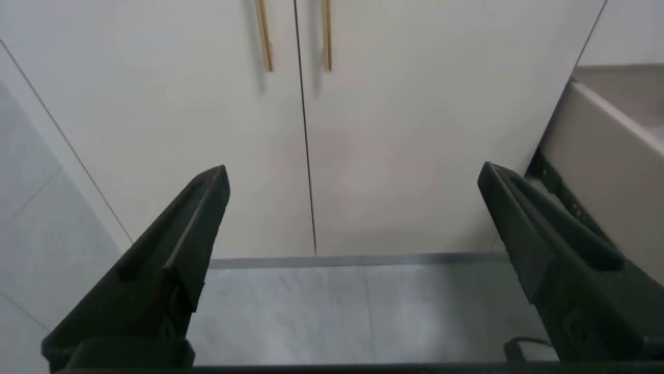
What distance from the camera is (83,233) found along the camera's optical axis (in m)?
0.64

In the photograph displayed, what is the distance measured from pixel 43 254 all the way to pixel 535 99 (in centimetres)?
84.2

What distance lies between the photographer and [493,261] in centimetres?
90.9

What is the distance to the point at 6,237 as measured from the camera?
48.9 cm

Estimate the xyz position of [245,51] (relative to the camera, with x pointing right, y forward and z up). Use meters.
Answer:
(-0.121, 0.473, 0.196)

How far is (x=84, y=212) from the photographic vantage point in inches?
25.21

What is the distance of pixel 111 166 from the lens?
1.948 ft

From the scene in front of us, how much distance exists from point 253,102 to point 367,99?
17.9 centimetres

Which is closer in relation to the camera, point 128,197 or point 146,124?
point 146,124

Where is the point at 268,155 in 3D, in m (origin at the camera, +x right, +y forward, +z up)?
(-0.112, 0.597, 0.064)

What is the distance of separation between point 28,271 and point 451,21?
0.73 m

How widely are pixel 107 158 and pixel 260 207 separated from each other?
28.1 cm

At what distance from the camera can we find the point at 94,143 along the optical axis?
0.56 meters

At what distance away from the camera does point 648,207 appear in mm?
422

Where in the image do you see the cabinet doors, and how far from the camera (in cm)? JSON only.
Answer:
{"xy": [297, 115], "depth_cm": 54.7}

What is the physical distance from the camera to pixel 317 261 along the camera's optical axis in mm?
908

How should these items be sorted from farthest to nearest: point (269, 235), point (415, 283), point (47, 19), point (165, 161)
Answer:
point (415, 283)
point (269, 235)
point (165, 161)
point (47, 19)

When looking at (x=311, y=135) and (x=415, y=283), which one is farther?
(x=415, y=283)
